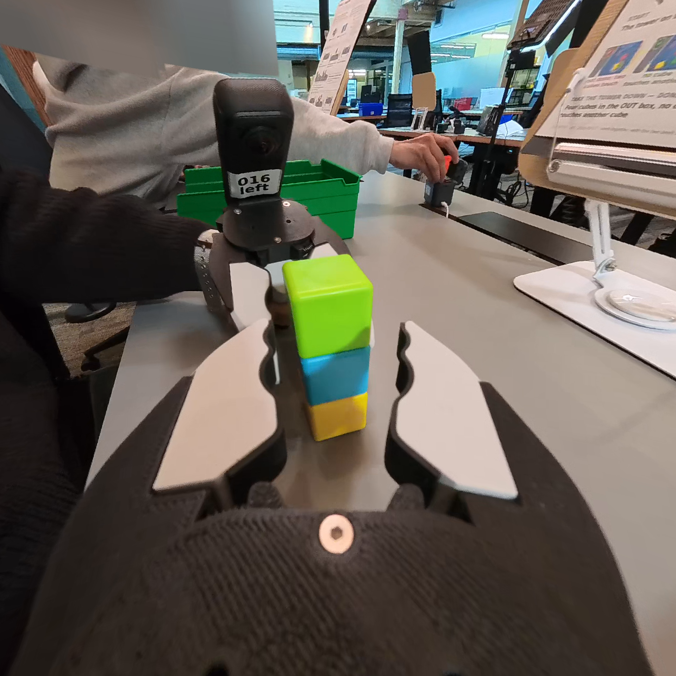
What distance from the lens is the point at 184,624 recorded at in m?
0.040

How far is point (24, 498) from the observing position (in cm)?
18.4

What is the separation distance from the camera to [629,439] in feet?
0.683

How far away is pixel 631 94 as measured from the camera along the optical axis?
243mm

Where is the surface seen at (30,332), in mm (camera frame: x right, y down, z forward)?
(-361, -6, 332)

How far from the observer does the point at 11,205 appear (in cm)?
26.6

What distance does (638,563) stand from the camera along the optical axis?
0.503 ft

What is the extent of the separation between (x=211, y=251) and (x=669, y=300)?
1.665 feet

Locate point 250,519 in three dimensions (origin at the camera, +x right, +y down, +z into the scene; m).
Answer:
(-0.016, 0.033, 0.052)

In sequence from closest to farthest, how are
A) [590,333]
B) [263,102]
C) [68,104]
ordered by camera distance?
1. [263,102]
2. [590,333]
3. [68,104]

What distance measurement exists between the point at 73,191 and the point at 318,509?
389 millimetres

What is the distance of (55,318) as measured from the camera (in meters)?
1.572

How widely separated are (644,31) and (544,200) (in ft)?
7.091

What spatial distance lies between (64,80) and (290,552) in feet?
2.554

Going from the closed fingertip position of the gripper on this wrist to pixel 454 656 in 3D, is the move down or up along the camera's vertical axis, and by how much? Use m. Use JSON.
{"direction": "down", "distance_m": 0.050}

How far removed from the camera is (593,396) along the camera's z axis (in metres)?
0.239

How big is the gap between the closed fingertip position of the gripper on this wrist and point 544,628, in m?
0.120

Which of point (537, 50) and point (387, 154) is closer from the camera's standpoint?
point (387, 154)

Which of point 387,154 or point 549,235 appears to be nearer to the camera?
point 549,235

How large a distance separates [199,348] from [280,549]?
0.285 metres

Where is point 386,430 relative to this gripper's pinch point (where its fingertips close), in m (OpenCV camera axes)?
(0.037, 0.079, 0.073)

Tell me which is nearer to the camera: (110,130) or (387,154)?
(110,130)

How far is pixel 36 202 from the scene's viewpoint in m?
0.274

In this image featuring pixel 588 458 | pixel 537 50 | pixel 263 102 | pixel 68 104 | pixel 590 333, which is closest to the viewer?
pixel 263 102

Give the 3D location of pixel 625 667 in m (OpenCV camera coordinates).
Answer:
(0.041, 0.047, 0.041)

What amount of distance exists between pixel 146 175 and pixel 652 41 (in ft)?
2.287

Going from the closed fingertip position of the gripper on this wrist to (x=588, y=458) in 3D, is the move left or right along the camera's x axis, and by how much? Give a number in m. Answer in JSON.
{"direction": "right", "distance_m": 0.176}
